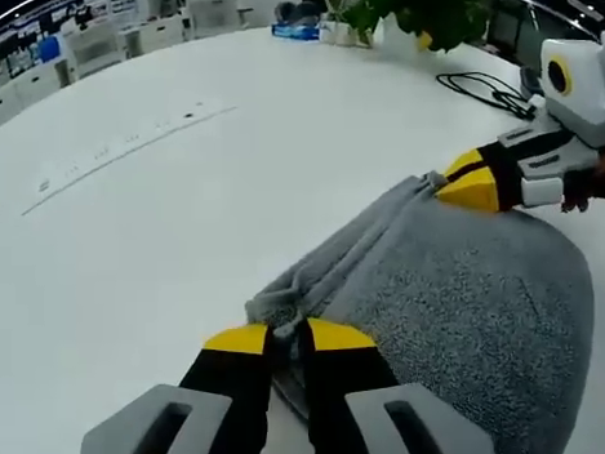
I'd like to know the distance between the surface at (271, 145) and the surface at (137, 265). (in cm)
16.3 cm.
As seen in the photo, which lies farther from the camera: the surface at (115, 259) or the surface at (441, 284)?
The surface at (115, 259).
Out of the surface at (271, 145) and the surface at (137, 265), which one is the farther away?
The surface at (271, 145).
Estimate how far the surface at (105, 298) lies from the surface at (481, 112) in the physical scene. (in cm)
53.6 cm.
